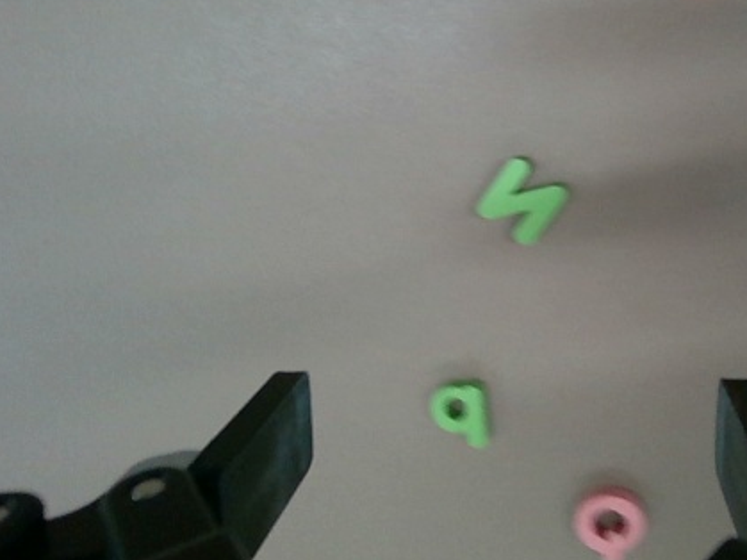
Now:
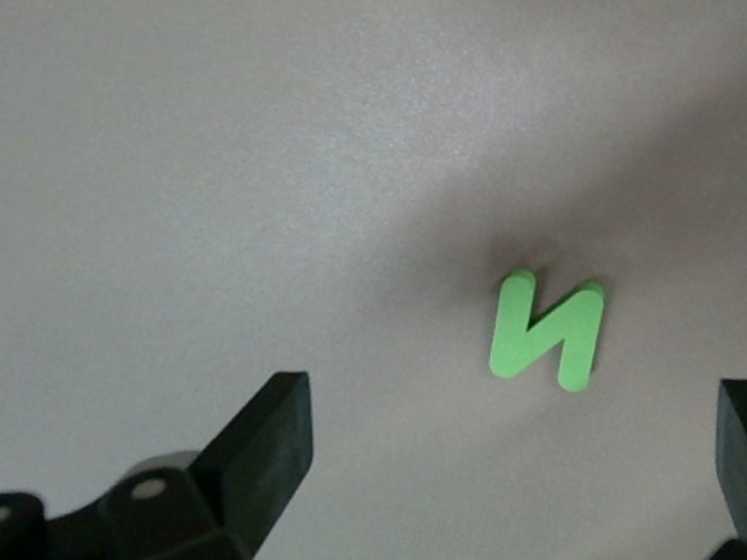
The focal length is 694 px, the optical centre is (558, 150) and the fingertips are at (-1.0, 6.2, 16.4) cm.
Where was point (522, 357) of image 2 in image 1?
[500, 210]
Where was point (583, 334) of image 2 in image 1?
[545, 212]
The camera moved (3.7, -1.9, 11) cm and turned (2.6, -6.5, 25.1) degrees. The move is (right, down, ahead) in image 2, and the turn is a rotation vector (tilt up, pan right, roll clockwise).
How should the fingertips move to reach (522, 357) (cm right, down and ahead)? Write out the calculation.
Same point in image 1: (500, 210)
Lens distortion: small
Corrected for the turn = (500, 210) rotated by (-2.6, 6.5, -25.1) degrees = (614, 243)
Shift in y = 243 - 357 = -114 px
Pixels from centre = 243 - 150 = 93 px
Depth = (focal length * move down - pixels from centre * move ahead) / shift = (694 * (-1.9) - 93 * 11) / (-114) = (-1318.6 - 1023) / (-114) = -2341.6 / (-114) = 20.5 cm
Right of the camera = (x - centre x) * depth / focal length = (522 - 558) * 20.5 / 694 = -1.1 cm
Down from the camera = (y - centre y) * depth / focal length = (357 - 150) * 20.5 / 694 = 6.1 cm
Offset = (right, down, depth) - fingertips = (-1.1, 6.1, 20.5) - (-1.0, 6.2, 16.4) = (-0.1, -0.1, 4.1) cm
Between the fingers? no
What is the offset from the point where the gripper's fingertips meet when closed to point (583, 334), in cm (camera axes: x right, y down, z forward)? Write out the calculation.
Same point in image 1: (545, 212)
Lens distortion: small
Corrected for the turn = (545, 212) rotated by (-2.6, 6.5, -25.1) degrees = (656, 226)
Shift in y = 226 - 334 = -108 px
Pixels from centre = 226 - 150 = 76 px
Depth = (focal length * move down - pixels from centre * move ahead) / shift = (694 * (-1.9) - 76 * 11) / (-108) = (-1318.6 - 836) / (-108) = -2154.6 / (-108) = 19.9 cm
Right of the camera = (x - centre x) * depth / focal length = (583 - 558) * 19.9 / 694 = 0.7 cm
Down from the camera = (y - centre y) * depth / focal length = (334 - 150) * 19.9 / 694 = 5.3 cm
Offset = (right, down, depth) - fingertips = (0.7, 5.3, 19.9) - (-1.0, 6.2, 16.4) = (1.7, -0.9, 3.5) cm
Between the fingers? no
